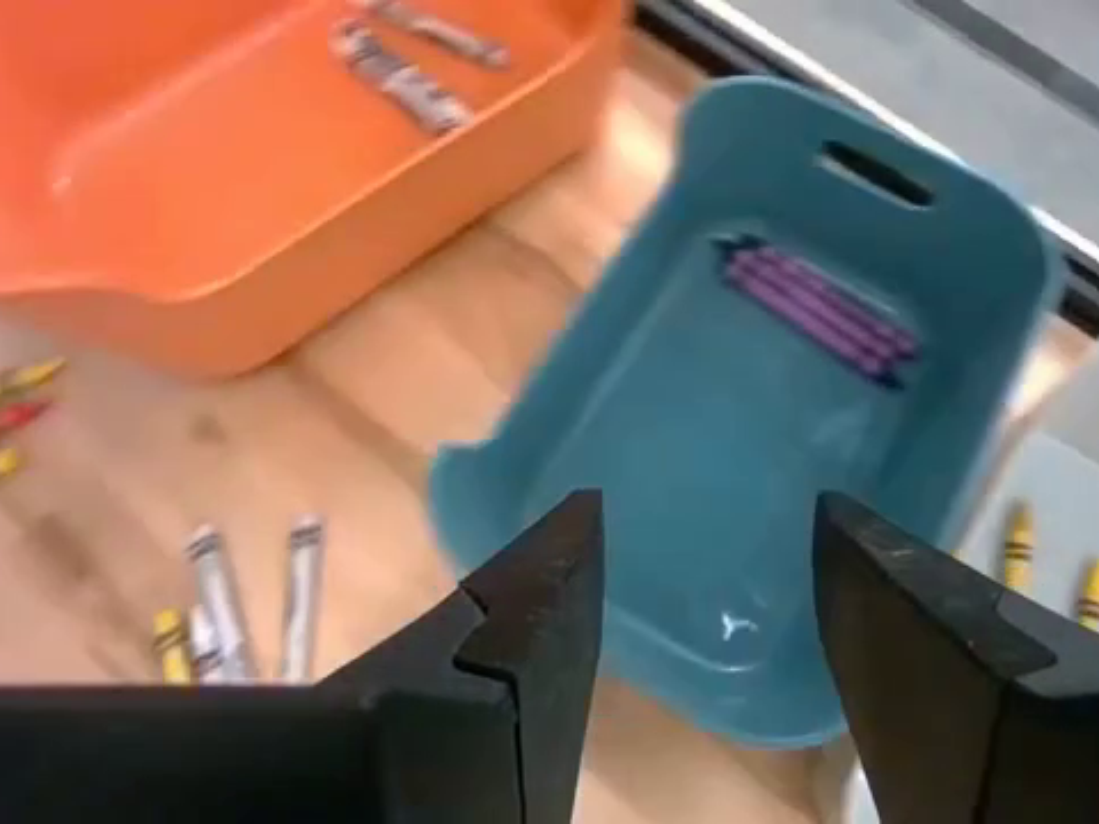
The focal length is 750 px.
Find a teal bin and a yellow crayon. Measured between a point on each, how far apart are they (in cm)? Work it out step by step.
Teal bin: at (690, 410), depth: about 30.7 cm
Yellow crayon: at (170, 637), depth: about 27.0 cm
Difference across the image: about 20.9 cm
Depth difference = 30.7 - 27.0 = 3.7 cm
Total distance = sqrt(difference across the image^2 + depth difference^2) = sqrt(20.9^2 + 3.7^2) = 21.2 cm
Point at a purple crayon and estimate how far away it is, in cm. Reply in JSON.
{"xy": [868, 365], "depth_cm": 30.9}
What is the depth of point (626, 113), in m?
0.358
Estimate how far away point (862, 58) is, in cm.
145.3
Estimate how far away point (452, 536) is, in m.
0.212
